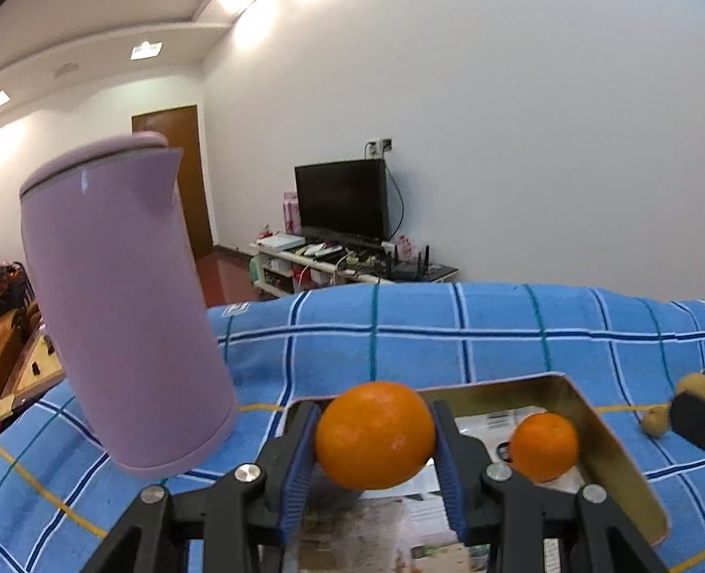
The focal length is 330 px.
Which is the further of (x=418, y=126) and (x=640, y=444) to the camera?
(x=418, y=126)

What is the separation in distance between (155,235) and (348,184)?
1.68 m

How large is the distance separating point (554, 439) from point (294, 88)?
2.54 metres

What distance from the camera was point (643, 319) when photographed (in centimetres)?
24.6

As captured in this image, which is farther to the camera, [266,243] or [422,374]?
[266,243]

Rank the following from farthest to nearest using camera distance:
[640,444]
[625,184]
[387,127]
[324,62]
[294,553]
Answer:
[324,62]
[387,127]
[625,184]
[640,444]
[294,553]

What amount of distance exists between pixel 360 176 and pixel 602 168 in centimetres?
117.0

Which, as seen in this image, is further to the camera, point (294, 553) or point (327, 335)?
point (327, 335)

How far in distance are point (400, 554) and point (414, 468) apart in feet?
0.31

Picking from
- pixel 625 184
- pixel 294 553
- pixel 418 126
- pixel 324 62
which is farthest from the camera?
pixel 324 62

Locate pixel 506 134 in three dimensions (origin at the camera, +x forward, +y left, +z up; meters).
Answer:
(1.164, -0.624, 0.659)

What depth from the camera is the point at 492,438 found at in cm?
19.8

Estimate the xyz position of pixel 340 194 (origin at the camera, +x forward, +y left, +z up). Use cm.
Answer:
(183.6, 7.5, 53.0)

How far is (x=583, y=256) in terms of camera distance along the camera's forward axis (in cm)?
105.6

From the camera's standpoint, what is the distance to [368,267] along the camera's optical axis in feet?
5.12

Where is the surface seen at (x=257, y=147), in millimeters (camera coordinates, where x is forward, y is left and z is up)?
(2672, 847, 1258)

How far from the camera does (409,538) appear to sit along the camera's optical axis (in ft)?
0.46

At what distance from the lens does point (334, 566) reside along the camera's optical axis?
0.13m

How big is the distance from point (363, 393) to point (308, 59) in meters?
2.44

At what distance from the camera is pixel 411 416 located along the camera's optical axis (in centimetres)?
9.3

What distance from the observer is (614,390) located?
216mm

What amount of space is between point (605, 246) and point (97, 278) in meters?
1.39

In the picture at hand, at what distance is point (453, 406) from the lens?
20.7 cm
